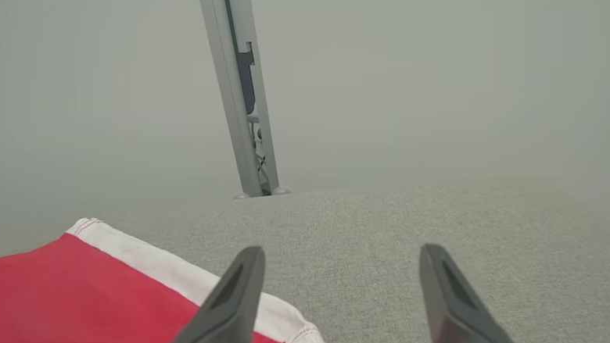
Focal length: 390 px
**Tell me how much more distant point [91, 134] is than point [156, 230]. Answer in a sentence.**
Compared with point [156, 230], point [91, 134] is farther from the lens by 31.5 cm.

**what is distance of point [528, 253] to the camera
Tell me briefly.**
Point [528, 253] is at a depth of 29.0 cm.

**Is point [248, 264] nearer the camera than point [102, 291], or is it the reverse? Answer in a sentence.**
Weighing point [248, 264] against point [102, 291] for camera distance, the nearer is point [248, 264].

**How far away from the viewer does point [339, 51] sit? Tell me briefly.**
The camera depth at point [339, 51] is 66.4 cm.

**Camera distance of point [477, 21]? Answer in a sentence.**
The distance between the camera and point [477, 21] comes out to 64.5 cm.

